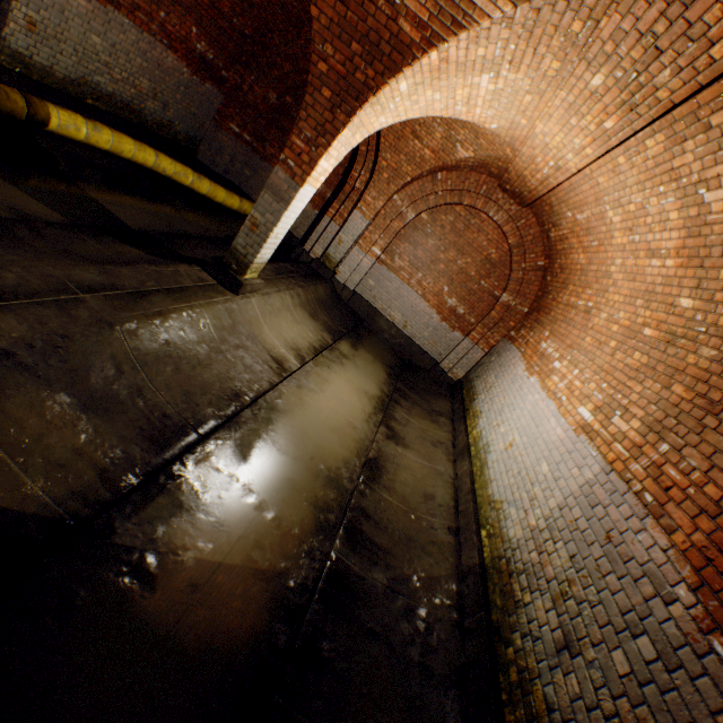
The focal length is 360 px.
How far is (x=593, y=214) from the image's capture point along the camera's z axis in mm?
5398

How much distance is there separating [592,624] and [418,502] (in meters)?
2.46

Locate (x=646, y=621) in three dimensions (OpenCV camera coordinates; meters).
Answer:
(1.80, 1.64, 2.28)

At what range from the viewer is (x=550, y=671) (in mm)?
2553

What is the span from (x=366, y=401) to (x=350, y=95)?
462 centimetres

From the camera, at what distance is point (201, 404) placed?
3.78 m

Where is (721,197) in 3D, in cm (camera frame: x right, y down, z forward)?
(295, -135, 296)

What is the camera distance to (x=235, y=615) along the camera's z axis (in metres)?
2.64

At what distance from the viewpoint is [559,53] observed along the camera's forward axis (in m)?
3.37

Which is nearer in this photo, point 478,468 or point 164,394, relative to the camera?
point 164,394

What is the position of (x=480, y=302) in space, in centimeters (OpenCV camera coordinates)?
(319, -159, 967)

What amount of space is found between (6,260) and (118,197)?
3.85 metres

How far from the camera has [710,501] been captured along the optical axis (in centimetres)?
244

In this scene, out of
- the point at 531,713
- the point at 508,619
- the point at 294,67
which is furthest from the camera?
the point at 294,67

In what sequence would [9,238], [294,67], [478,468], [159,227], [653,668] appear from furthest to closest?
[294,67] > [159,227] > [478,468] > [9,238] > [653,668]

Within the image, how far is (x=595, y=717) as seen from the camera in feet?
7.06

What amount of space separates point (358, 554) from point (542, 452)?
8.33 feet

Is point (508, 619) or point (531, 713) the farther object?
point (508, 619)

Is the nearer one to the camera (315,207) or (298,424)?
(298,424)

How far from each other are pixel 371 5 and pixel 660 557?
545 cm

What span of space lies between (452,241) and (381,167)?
2545mm

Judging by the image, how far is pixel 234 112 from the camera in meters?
9.46

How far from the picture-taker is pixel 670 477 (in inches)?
110
